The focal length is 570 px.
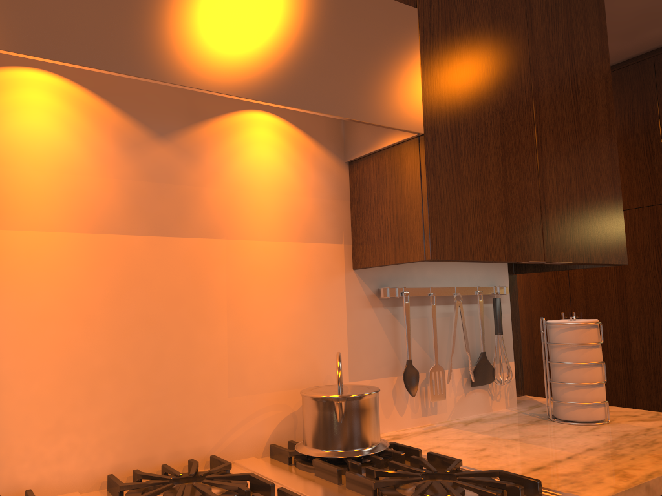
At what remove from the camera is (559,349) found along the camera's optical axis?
1.67m

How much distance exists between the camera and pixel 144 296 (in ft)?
4.15

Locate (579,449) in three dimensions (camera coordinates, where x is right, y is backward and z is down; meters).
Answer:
(0.59, -1.36, 0.48)

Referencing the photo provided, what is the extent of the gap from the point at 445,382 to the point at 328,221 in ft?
2.07

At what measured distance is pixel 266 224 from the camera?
1.46 meters

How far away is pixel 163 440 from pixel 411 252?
28.1 inches

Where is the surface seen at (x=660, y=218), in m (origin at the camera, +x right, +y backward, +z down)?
(1.72, -3.00, -0.15)

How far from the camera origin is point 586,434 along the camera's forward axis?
1.51m

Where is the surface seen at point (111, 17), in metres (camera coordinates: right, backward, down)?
(-0.37, -0.98, -0.39)

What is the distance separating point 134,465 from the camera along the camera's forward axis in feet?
3.98

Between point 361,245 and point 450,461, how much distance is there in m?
0.61

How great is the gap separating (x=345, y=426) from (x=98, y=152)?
802 mm

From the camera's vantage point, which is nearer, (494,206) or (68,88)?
(68,88)

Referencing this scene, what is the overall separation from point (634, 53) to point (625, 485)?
109 inches

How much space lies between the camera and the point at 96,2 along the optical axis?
96 centimetres

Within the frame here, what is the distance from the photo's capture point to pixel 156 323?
1272 millimetres

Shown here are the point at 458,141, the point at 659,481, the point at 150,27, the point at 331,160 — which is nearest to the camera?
the point at 150,27

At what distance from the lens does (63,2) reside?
0.93 metres

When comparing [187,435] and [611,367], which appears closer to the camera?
[187,435]

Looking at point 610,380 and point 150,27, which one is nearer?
point 150,27

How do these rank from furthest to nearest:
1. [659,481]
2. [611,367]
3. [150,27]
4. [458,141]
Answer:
1. [611,367]
2. [458,141]
3. [659,481]
4. [150,27]

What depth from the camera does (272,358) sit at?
1428 mm

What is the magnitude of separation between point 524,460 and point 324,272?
66cm
